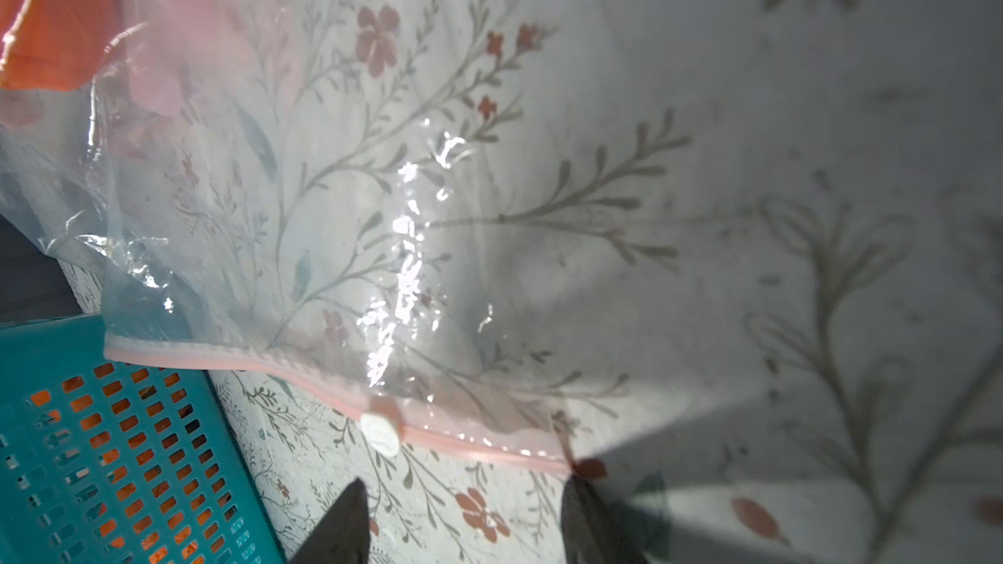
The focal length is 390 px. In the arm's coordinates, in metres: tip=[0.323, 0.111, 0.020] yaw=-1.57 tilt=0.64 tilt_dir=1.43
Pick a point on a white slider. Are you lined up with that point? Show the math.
White slider: at (379, 430)
Where the gripper would land if lowered straight down: (511, 459)
Offset right in the picture ≈ -0.057 m
Offset up in the picture ≈ -0.021 m, ignoring height (the point only appears above the landing spot because of the viewpoint)
Picture right, in the arm's axes = (cos(yaw), sin(yaw)) = (cos(-1.57), sin(-1.57)) = (0.001, -1.000)
Picture up, in the arm's axes = (-sin(yaw), cos(yaw)) = (1.000, 0.001)
Move = offset right × picture right + offset up × picture up = -0.057 × (0.001, -1.000) + (-0.021) × (1.000, 0.001) = (-0.021, 0.057) m
Goal = tip + move = (0.323, 0.111) + (-0.021, 0.057) = (0.302, 0.168) m
Distance to move = √((-0.021)² + 0.057²) = 0.061 m
Lined up (within 0.02 m)? 0.061 ≥ 0.02, so no
